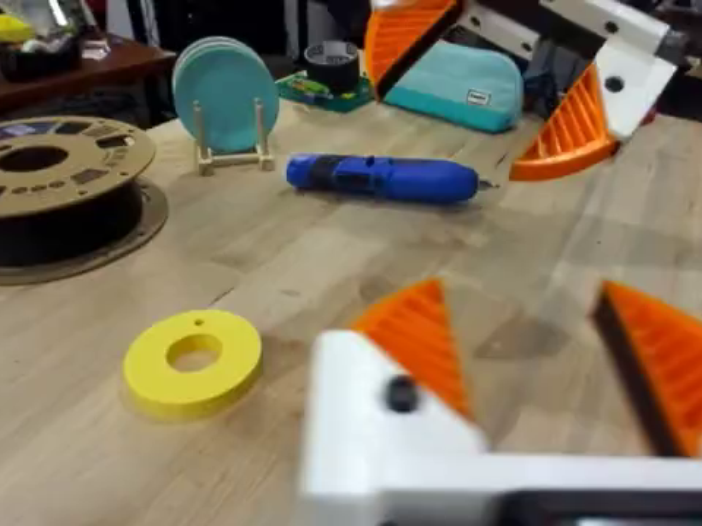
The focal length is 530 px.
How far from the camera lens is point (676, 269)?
1.589 feet

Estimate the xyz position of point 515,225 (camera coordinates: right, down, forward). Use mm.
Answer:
(172, -39, 544)

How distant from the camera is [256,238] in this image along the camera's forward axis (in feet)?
1.69

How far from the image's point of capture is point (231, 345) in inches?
14.88

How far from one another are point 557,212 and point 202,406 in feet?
1.37

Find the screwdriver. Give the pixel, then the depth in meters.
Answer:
(380, 177), 0.556 meters

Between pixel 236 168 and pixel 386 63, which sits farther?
pixel 236 168

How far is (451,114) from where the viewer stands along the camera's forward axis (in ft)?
2.51

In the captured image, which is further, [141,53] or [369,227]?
[141,53]

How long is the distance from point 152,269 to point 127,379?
142mm

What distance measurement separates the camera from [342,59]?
32.37 inches

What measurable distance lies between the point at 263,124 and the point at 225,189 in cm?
10.0

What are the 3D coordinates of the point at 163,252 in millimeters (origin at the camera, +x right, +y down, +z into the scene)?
(-168, -10, 495)

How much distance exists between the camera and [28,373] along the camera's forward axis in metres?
0.38

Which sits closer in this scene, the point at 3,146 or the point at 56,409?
the point at 56,409

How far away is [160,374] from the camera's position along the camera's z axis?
35.5 centimetres

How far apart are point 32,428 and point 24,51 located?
1.07 meters

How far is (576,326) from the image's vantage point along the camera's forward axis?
418 millimetres
